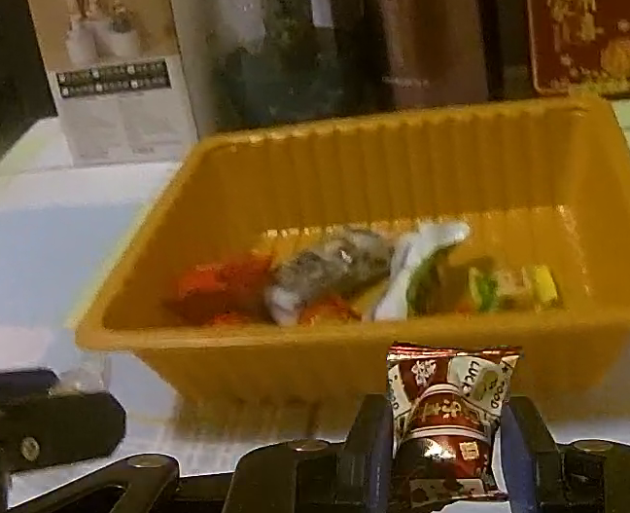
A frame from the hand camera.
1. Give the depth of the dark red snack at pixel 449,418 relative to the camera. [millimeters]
139 mm
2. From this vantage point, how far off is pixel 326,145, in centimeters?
46.8 cm
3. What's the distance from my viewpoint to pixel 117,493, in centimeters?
8.8 cm
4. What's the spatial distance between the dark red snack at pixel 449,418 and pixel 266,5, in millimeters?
470 mm
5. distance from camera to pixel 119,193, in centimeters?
58.9 cm
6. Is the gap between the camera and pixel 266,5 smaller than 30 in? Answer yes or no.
Yes
